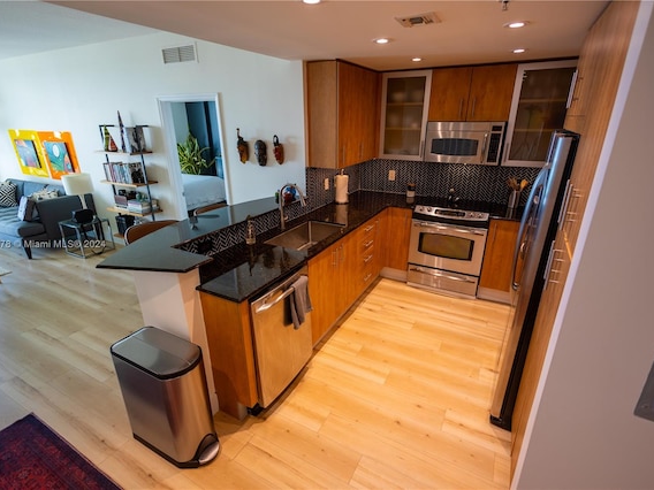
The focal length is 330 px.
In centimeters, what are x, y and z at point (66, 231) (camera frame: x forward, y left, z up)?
(516, 409, 21)

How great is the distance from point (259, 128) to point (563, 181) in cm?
286

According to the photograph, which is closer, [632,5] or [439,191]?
[632,5]

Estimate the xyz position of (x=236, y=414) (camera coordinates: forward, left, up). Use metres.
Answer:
(2.15, 0.59, -1.11)

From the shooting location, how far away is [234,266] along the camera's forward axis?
2180 millimetres

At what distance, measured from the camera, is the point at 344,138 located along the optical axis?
319cm

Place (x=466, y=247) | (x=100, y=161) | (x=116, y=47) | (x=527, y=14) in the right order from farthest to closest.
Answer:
(x=100, y=161), (x=116, y=47), (x=466, y=247), (x=527, y=14)

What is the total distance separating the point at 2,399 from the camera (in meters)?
2.32

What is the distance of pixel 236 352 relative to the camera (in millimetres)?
1933

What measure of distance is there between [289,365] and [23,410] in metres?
1.83

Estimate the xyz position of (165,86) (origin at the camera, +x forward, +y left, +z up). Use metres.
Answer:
(3.95, 1.94, 1.90)

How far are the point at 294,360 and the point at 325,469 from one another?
2.24ft

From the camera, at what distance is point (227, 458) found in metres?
1.91

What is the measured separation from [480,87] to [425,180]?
3.71 feet

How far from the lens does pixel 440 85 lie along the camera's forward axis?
334 centimetres

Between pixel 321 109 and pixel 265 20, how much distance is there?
1.38 meters

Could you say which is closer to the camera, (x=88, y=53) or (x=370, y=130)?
(x=370, y=130)

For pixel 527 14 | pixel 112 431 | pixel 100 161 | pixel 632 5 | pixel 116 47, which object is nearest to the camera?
pixel 632 5

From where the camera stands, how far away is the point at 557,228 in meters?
1.63

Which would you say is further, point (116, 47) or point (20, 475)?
point (116, 47)

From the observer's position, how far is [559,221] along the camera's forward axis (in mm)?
1626

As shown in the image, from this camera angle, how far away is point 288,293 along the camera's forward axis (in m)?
2.08

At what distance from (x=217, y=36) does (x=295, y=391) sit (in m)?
2.44
